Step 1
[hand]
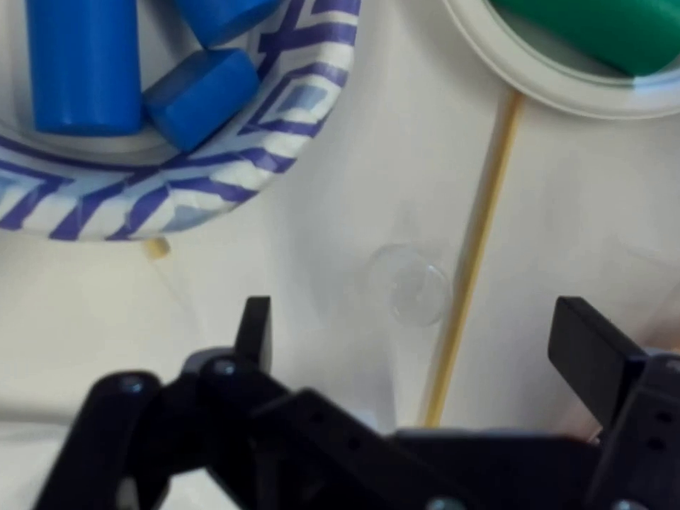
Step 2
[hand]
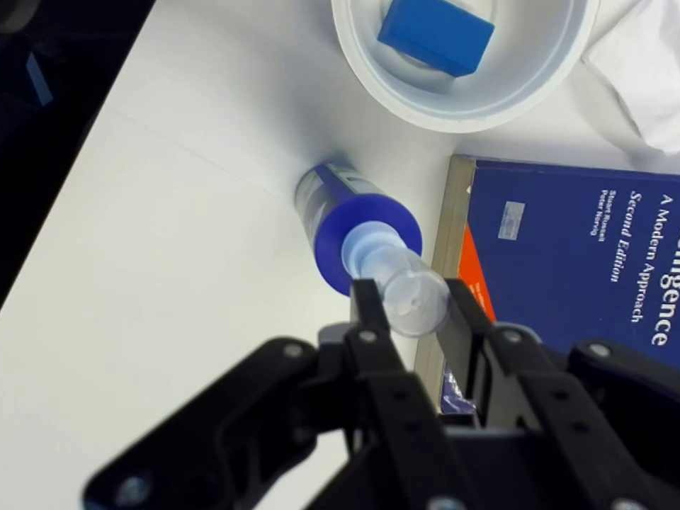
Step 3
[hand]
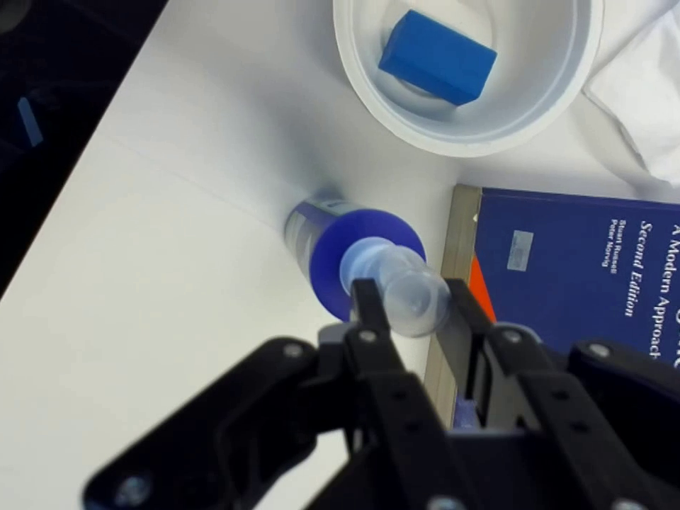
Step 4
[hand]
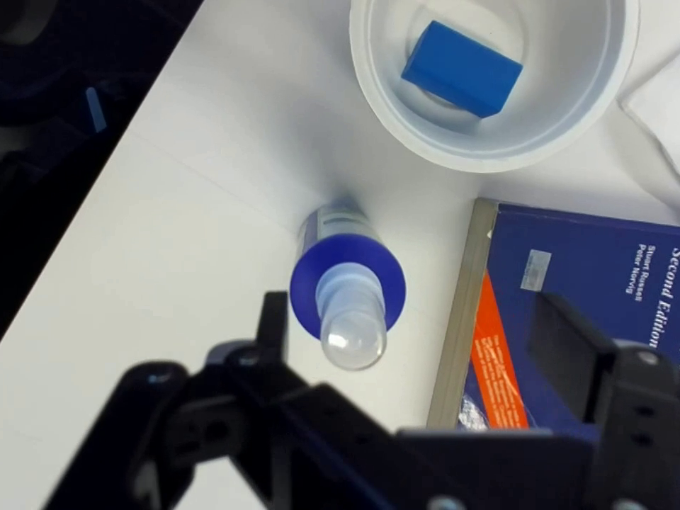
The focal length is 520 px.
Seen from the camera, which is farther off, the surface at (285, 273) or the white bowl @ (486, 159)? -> the surface at (285, 273)
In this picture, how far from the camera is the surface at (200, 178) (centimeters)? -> 36.1 cm
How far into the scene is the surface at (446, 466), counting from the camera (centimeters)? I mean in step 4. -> 8.9 cm
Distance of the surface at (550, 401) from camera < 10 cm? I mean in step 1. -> nope
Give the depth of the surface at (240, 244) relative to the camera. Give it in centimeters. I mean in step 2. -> 38.5 cm
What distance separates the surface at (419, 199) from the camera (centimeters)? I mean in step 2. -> 39.6 cm
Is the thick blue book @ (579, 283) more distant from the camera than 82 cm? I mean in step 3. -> nope
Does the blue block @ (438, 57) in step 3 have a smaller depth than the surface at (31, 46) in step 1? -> nope
